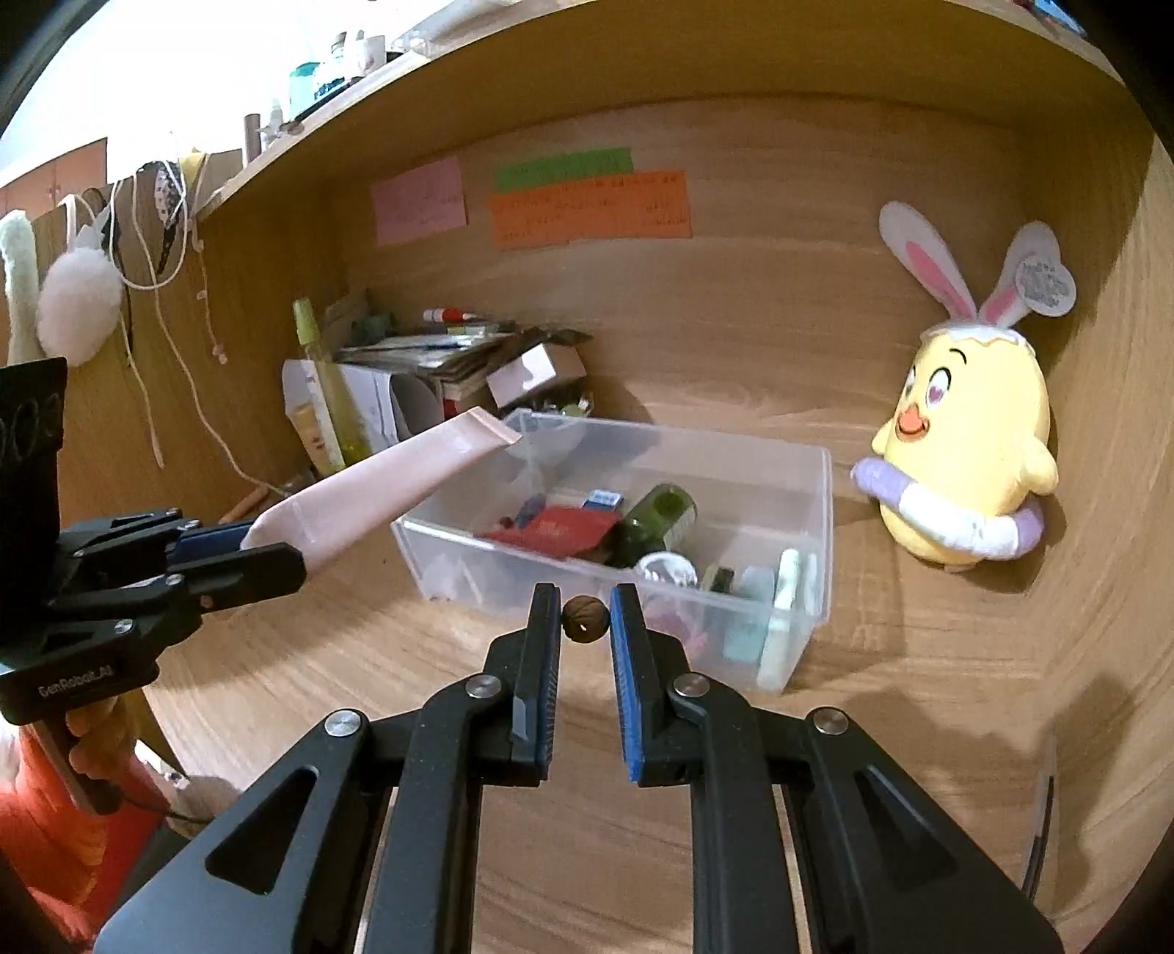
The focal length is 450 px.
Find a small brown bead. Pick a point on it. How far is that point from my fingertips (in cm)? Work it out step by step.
Where the fingertips would meet: at (583, 613), depth ≈ 12.9 cm
Small brown bead: at (585, 614), depth ≈ 12.6 cm
Ahead = object depth − fingertip depth = 12.6 − 12.9 = -0.3 cm
Right of the fingertips ≈ 0.1 cm
Down from the fingertips ≈ -0.1 cm
Total distance = √(ahead² + right² + down²) = √((-0.3)² + 0.1² + (-0.1)²) = 0.3 cm
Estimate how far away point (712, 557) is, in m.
0.317
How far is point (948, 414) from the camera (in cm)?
21.4
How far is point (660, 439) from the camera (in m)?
0.338
